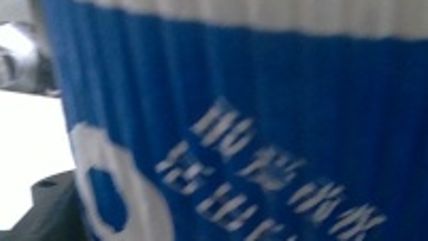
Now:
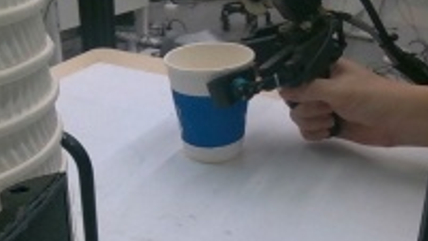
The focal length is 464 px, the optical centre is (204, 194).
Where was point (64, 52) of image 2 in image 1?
out of view
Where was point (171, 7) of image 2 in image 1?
out of view
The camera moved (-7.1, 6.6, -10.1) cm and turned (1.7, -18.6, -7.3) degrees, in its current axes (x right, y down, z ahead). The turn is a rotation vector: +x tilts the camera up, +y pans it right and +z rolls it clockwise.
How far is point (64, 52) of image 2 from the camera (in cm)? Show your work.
Match in image 1: out of view, so can't triangulate
Estimated depth ≈ 227.5 cm
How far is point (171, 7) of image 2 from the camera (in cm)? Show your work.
Match in image 1: out of view, so can't triangulate
Estimated depth ≈ 334.2 cm
